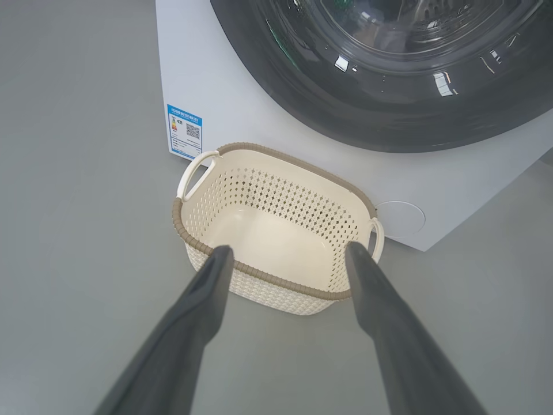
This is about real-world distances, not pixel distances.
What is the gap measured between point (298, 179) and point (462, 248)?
43.6 cm

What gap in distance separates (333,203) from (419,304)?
0.247 meters

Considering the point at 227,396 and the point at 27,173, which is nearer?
the point at 227,396

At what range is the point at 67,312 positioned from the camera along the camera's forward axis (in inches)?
15.44

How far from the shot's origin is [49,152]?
537mm

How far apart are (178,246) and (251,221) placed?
0.450 feet

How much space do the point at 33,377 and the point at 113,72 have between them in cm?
66.6

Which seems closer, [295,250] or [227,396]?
[227,396]

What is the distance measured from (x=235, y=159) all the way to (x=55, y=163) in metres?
0.336

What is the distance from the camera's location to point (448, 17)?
30.4cm

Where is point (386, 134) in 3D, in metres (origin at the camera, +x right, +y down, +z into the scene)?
(0.144, -0.095, 0.358)

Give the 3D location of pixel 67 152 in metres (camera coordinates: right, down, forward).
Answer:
(-0.392, -0.103, 0.545)

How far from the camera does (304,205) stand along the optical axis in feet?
1.721

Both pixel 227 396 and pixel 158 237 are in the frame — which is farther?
pixel 158 237

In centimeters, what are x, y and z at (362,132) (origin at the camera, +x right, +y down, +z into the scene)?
(11.5, -9.9, 36.8)

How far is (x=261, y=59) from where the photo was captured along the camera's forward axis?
35.5cm

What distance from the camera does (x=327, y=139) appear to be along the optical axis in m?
0.441

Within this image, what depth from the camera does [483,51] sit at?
29.3cm

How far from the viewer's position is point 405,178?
449 millimetres

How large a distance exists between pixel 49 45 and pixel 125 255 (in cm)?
64.6

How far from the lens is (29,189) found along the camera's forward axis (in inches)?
19.17
